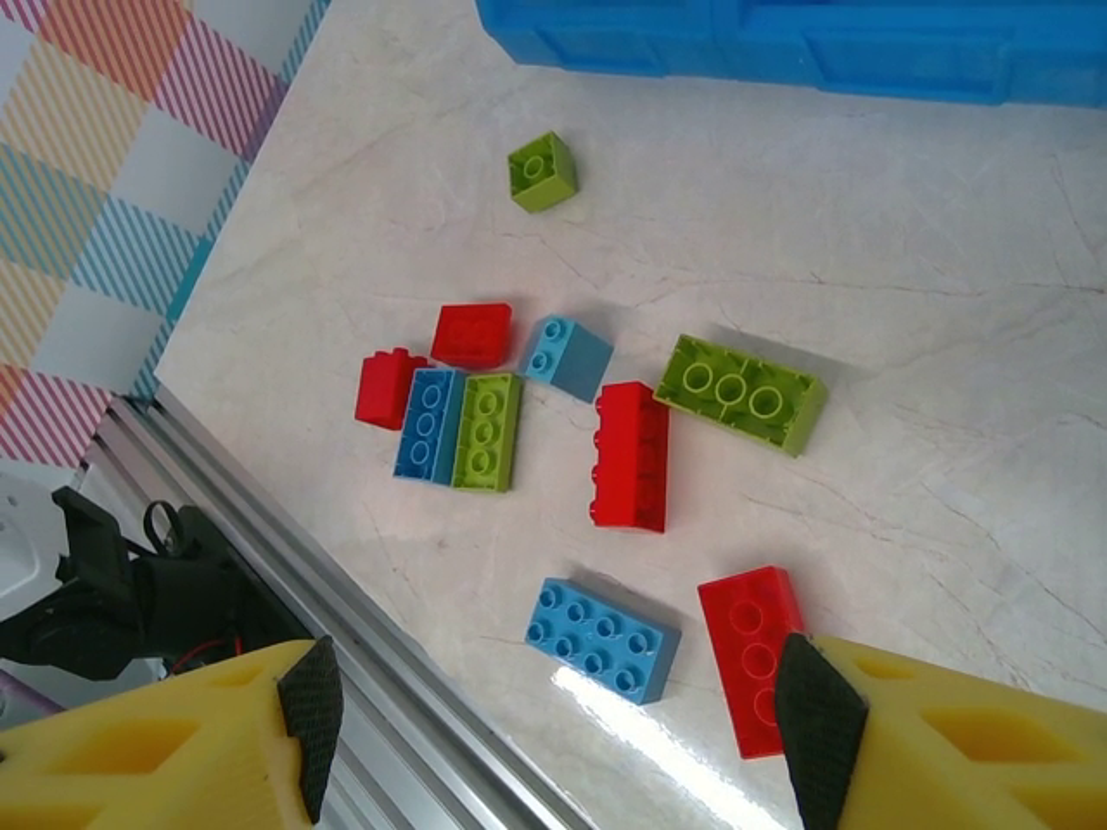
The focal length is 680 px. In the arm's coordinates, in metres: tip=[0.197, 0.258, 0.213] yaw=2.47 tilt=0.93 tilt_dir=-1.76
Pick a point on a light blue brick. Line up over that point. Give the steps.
Light blue brick: at (602, 638)
Where the gripper would land: (843, 657)
Gap right in the image: about -0.091 m
Gap up in the image: about 0.008 m
Image right, in the arm's axes = (cos(yaw), sin(yaw)) = (cos(2.47), sin(2.47)) = (-0.783, 0.622)
Image up, in the arm's axes = (-sin(yaw), cos(yaw)) = (-0.622, -0.783)
Move = gap right * image right + gap up * image up = -0.091 * (-0.783, 0.622) + 0.008 * (-0.622, -0.783) = (0.066, -0.063) m
Target = tip + move = (0.197, 0.258) + (0.066, -0.063) = (0.263, 0.195) m
Length of the move = sqrt(0.066^2 + (-0.063)^2) = 0.091 m
Already lined up (within 0.02 m)? 0.091 >= 0.02, so no
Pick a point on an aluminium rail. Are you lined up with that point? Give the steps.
Aluminium rail: at (346, 640)
Where the gripper would land: (843, 657)
Gap right in the image: about -0.279 m
Gap up in the image: about 0.010 m
Image right, in the arm's axes = (cos(yaw), sin(yaw)) = (cos(2.47), sin(2.47)) = (-0.783, 0.622)
Image up, in the arm's axes = (-sin(yaw), cos(yaw)) = (-0.622, -0.783)
Move = gap right * image right + gap up * image up = -0.279 * (-0.783, 0.622) + 0.010 * (-0.622, -0.783) = (0.212, -0.181) m
Target = tip + move = (0.197, 0.258) + (0.212, -0.181) = (0.409, 0.077) m
Length of the move = sqrt(0.212^2 + (-0.181)^2) = 0.279 m
Lined up (within 0.02 m)? 0.279 >= 0.02, so no
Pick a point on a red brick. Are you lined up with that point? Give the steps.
Red brick: at (755, 657)
Where the gripper would land: (843, 657)
Gap right in the image: about -0.027 m
Gap up in the image: about 0.000 m
Image right, in the arm's axes = (cos(yaw), sin(yaw)) = (cos(2.47), sin(2.47)) = (-0.783, 0.622)
Image up, in the arm's axes = (-sin(yaw), cos(yaw)) = (-0.622, -0.783)
Move = gap right * image right + gap up * image up = -0.027 * (-0.783, 0.622) + 0.000 * (-0.622, -0.783) = (0.021, -0.017) m
Target = tip + move = (0.197, 0.258) + (0.021, -0.017) = (0.218, 0.241) m
Length of the move = sqrt(0.021^2 + (-0.017)^2) = 0.027 m
Lined up (within 0.02 m)? 0.027 >= 0.02, so no
